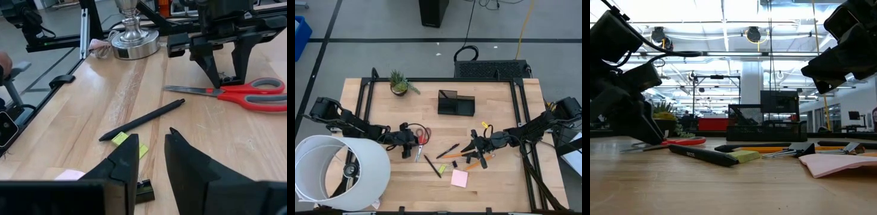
### The pivot at column 216, row 90, left of the hand or right of it?
The pivot at column 216, row 90? right.

### Give the along-axis distance from the fingertip plane to the pivot at column 216, row 90. Use mm.
The pivot at column 216, row 90: 204 millimeters.

